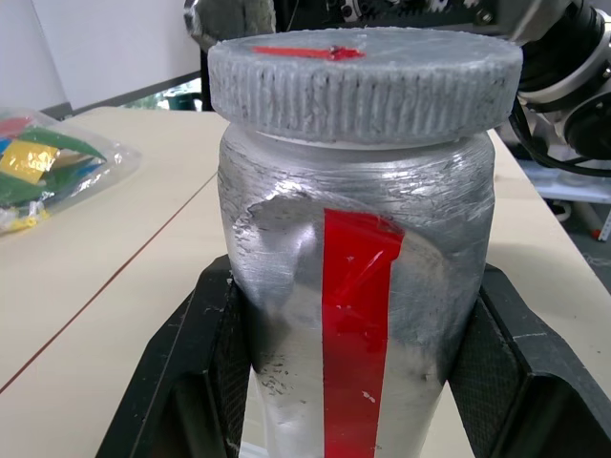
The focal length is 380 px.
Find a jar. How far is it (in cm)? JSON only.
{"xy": [357, 164], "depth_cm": 5.5}
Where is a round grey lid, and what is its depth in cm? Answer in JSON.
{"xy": [268, 93], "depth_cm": 5.5}
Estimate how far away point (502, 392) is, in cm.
6.1
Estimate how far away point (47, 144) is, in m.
0.39
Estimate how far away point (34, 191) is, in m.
0.36
